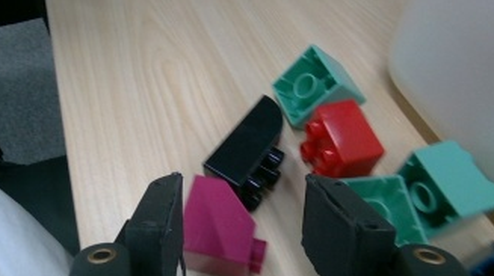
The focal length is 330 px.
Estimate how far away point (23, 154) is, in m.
0.956
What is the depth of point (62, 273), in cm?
19.2
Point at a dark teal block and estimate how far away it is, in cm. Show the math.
Position in the image: (455, 195)
Edge pixels: (433, 144), (465, 218)
Size in the image = √((465 − 433)² + (218 − 144)²) = 81 px
Actual size ≈ 3.2 cm
Depth = focal length × actual size / size in the image = 330 × 3.2 / 81 = 13.0 cm
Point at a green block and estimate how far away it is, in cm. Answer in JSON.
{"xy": [314, 83], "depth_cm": 16.8}
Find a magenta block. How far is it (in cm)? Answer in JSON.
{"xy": [224, 252], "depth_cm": 11.8}
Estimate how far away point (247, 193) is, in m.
0.138
